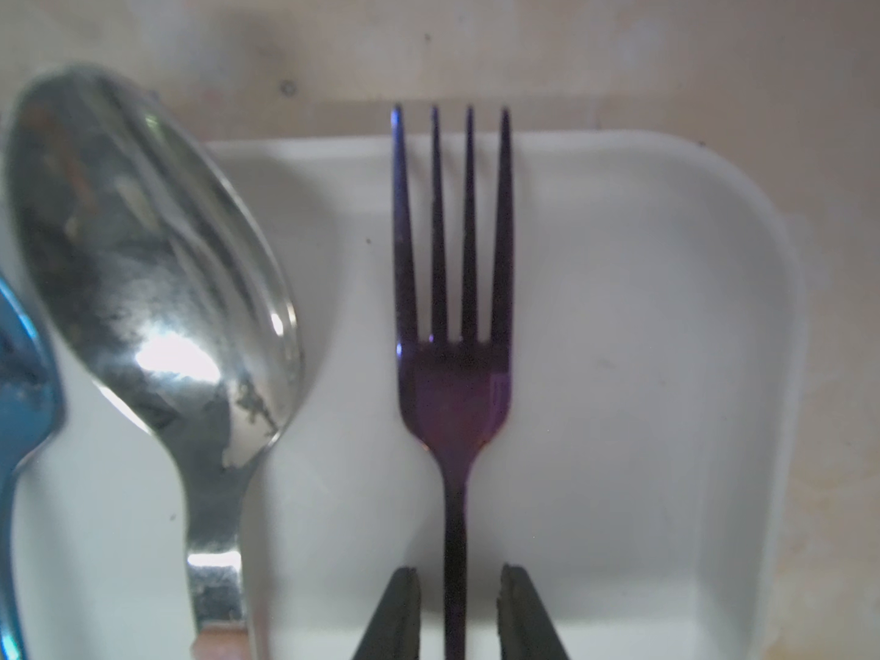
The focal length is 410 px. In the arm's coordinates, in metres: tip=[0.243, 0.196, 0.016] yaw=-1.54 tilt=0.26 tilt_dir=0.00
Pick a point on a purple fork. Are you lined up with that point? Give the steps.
Purple fork: pixel (453, 390)
Spot straight below the gripper: (489, 564)
Gap right in the image ≈ -0.008 m
Gap up in the image ≈ 0.041 m
Image right, in the arm's axes = (cos(yaw), sin(yaw)) = (cos(-1.54), sin(-1.54)) = (0.031, -1.000)
Image up, in the arm's axes = (-sin(yaw), cos(yaw)) = (1.000, 0.031)
Move = gap right · image right + gap up · image up = -0.008 · (0.031, -1.000) + 0.041 · (1.000, 0.031) = (0.041, 0.009) m
Target = tip + move = (0.243, 0.196) + (0.041, 0.009) = (0.284, 0.205) m
Distance to move = √(0.041² + 0.009²) = 0.042 m
Lined up (within 0.02 m)? 0.042 ≥ 0.02, so no
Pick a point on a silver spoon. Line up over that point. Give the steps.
Silver spoon: pixel (153, 282)
Spot straight below the gripper: (489, 564)
Gap right in the image ≈ -0.060 m
Gap up in the image ≈ 0.062 m
Image right, in the arm's axes = (cos(yaw), sin(yaw)) = (cos(-1.54), sin(-1.54)) = (0.031, -1.000)
Image up, in the arm's axes = (-sin(yaw), cos(yaw)) = (1.000, 0.031)
Move = gap right · image right + gap up · image up = -0.060 · (0.031, -1.000) + 0.062 · (1.000, 0.031) = (0.060, 0.062) m
Target = tip + move = (0.243, 0.196) + (0.060, 0.062) = (0.303, 0.258) m
Distance to move = √(0.060² + 0.062²) = 0.086 m
Lined up to begin with (within 0.02 m)? 0.086 ≥ 0.02, so no
